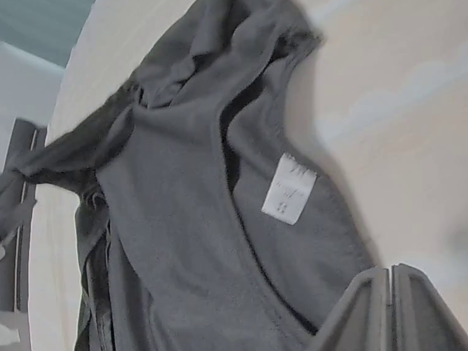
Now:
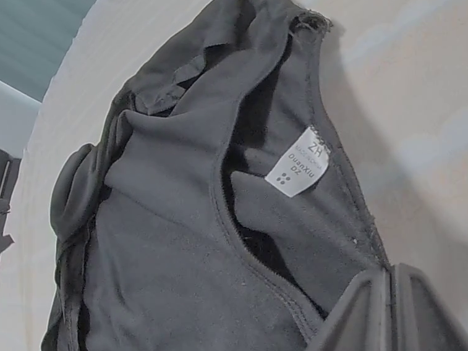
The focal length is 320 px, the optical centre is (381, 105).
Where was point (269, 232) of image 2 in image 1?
hidden
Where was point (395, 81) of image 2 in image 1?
out of view
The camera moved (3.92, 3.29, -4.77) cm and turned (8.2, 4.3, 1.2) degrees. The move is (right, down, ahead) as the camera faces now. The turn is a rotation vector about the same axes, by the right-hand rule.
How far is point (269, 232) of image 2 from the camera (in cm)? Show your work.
Match in image 1: hidden, so can't triangulate
Depth: about 14.0 cm
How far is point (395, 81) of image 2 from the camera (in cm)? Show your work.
Match in image 1: out of view, so can't triangulate
Depth: about 16.6 cm
